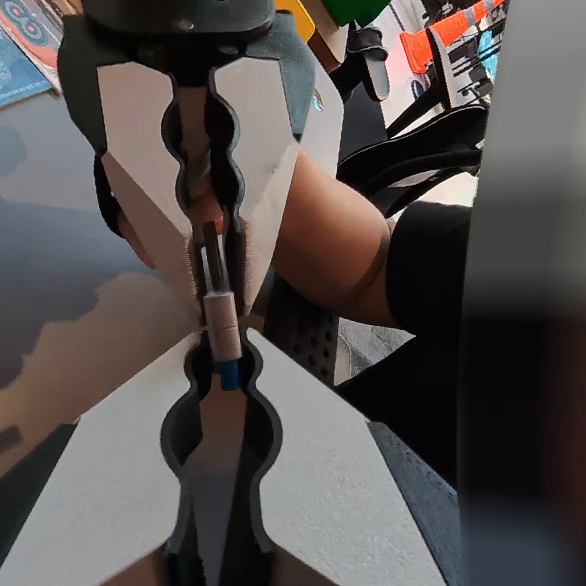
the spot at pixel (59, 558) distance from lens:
59 mm
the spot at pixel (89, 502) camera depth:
69 mm
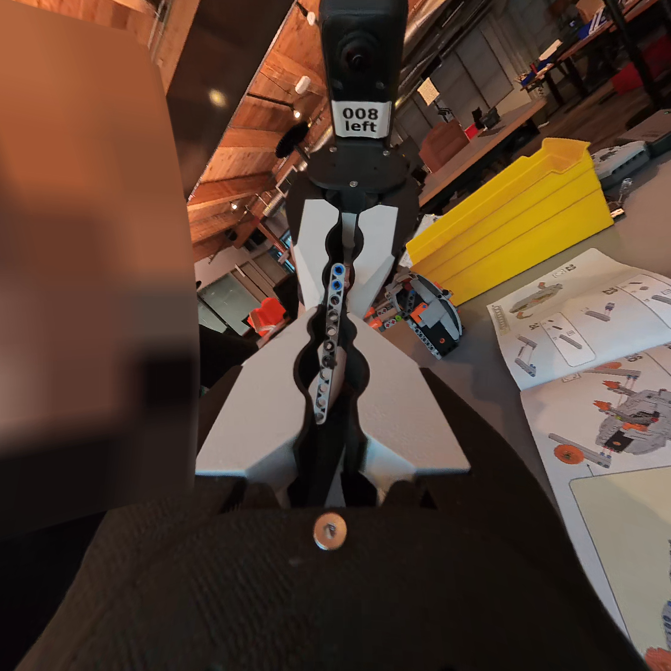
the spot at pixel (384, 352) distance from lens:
102 mm
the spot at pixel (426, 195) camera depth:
1482 mm
